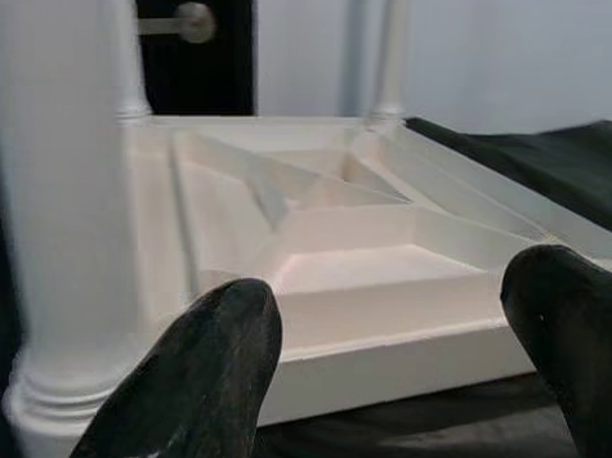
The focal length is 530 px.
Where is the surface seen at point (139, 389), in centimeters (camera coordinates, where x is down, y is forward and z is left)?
(2.0, 6.7, 2.1)

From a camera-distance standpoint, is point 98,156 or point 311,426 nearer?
point 98,156

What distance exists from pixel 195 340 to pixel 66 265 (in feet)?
0.448

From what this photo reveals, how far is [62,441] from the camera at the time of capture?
0.209m

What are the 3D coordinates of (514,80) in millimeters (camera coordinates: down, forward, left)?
(-254, 860, -356)

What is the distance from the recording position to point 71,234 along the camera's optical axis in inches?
7.43

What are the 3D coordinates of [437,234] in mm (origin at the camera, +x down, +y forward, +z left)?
(5, 420, -108)

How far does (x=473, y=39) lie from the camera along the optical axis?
83.1cm

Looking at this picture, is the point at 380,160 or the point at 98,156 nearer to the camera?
the point at 98,156

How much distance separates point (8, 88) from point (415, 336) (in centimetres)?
20.2

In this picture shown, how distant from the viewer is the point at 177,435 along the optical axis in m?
0.061

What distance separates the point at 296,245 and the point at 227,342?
12.94 inches

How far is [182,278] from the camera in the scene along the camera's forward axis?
0.348 m

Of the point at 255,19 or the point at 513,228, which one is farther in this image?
the point at 255,19

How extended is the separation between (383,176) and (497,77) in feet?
1.346

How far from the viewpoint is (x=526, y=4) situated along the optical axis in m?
0.819

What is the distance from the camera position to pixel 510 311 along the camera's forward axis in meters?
0.100

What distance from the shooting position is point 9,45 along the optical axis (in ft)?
0.548

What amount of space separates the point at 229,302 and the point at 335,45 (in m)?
0.797

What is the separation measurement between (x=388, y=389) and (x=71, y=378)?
0.146 meters

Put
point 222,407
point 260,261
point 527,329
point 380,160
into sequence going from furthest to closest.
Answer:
point 380,160
point 260,261
point 527,329
point 222,407

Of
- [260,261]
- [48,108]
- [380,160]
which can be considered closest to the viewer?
[48,108]

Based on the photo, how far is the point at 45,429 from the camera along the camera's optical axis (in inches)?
8.23
